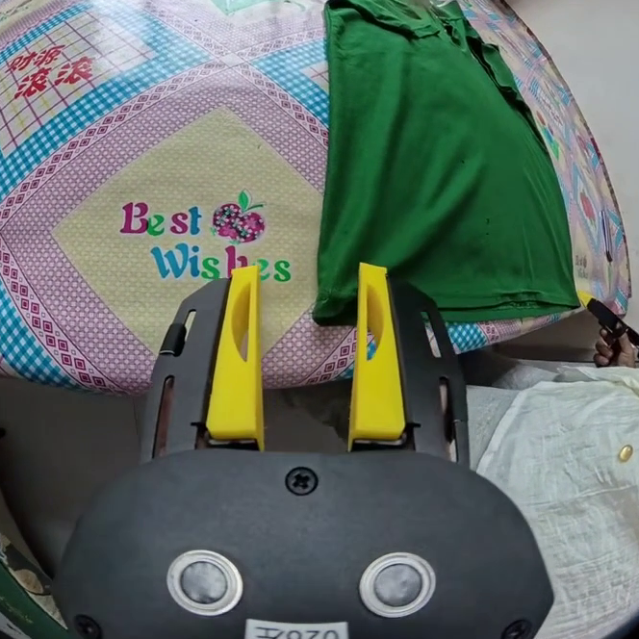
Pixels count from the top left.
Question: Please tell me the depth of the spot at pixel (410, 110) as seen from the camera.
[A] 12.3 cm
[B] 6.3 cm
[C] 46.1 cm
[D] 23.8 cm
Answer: D

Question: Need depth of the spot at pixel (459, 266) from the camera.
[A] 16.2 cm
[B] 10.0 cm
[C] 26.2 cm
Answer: C

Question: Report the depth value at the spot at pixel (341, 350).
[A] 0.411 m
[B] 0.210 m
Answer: B

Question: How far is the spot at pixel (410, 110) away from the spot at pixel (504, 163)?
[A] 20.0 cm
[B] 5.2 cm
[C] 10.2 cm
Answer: A

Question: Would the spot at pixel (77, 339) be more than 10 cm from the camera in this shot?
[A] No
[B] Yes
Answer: B

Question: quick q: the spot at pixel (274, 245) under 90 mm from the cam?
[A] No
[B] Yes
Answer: A

